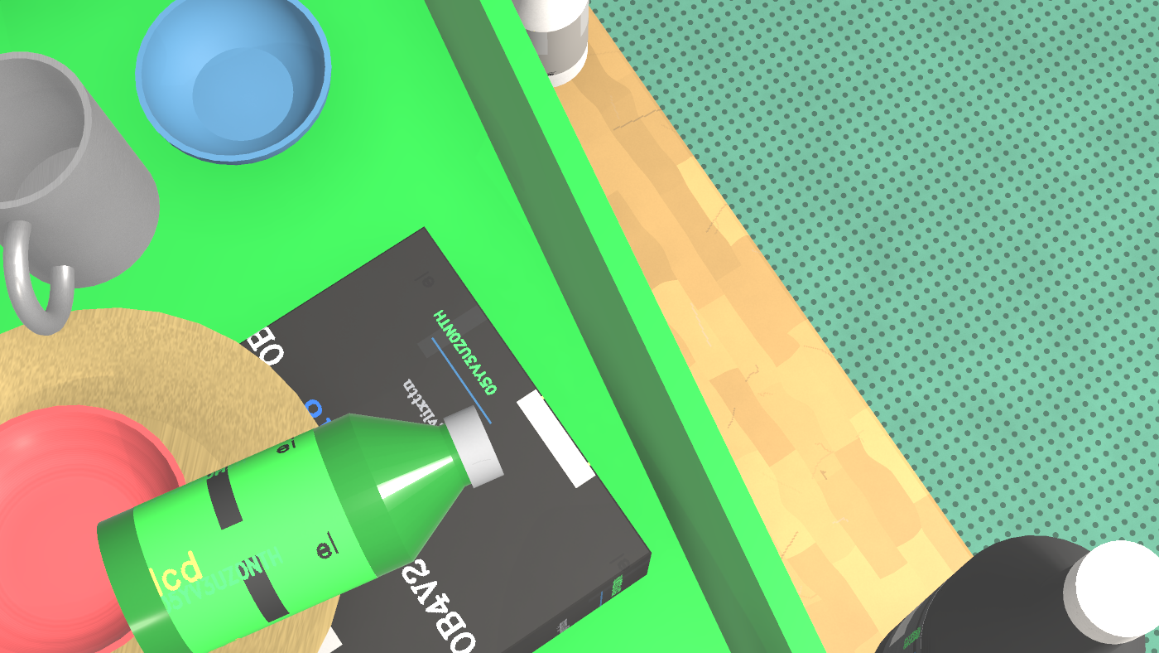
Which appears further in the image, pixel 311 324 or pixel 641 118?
pixel 641 118

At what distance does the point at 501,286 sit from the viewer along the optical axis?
96.6 centimetres

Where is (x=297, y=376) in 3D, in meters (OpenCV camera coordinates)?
(-0.124, 0.022, 0.892)

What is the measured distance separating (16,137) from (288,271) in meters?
0.151

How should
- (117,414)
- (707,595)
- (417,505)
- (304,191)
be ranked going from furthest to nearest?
(304,191) → (707,595) → (117,414) → (417,505)

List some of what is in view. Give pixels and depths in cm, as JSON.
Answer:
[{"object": "mug", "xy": [76, 207], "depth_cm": 81.8}]

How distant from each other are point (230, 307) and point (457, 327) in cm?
12.9

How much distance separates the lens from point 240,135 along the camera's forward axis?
0.982 m

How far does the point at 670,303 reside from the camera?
0.967m

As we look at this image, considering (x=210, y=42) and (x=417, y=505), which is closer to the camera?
(x=417, y=505)

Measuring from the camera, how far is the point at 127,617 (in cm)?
75.1

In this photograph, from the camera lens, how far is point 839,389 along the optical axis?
3.134 feet

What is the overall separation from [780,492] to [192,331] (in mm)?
281

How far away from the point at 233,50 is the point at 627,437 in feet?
0.897

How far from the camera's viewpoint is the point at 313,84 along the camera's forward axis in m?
0.981

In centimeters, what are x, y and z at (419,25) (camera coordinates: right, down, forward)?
(-8.0, -14.9, 100.4)

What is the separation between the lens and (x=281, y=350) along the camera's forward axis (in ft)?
2.937

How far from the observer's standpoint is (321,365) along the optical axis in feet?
2.931
